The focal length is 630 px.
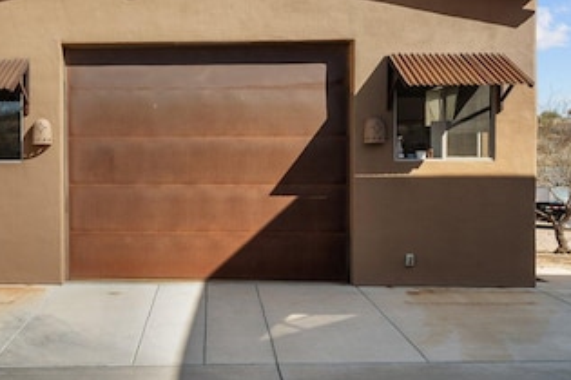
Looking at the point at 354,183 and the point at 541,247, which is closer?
the point at 354,183

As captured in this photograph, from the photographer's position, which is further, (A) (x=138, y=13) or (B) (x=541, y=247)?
(B) (x=541, y=247)

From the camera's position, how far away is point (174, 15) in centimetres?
827

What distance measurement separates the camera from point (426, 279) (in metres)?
8.76

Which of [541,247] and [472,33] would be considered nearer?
[472,33]

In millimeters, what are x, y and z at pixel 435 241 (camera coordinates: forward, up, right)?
(8741, -667, 1905)

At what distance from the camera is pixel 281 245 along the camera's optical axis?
28.6 feet

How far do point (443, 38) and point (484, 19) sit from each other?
1.90 feet

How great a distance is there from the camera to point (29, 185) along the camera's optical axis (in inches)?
314

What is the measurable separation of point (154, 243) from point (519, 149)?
16.2 feet

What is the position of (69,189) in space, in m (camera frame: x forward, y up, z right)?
(8.37, 0.01, -2.96)

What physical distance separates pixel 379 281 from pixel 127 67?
4422 mm

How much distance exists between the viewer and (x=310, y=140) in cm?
874

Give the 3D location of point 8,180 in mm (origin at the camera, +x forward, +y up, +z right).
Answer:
(7954, 132, -3679)

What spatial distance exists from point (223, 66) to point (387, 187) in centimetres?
270

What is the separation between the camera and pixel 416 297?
8135 millimetres

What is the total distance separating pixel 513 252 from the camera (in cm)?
885

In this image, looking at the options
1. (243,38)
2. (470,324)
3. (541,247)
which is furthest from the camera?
(541,247)

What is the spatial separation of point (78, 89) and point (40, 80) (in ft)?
1.77

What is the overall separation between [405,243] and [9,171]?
531 cm

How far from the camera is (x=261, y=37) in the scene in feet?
27.7

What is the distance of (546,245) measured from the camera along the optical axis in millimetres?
20230

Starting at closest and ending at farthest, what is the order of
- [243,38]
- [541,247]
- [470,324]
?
[470,324]
[243,38]
[541,247]
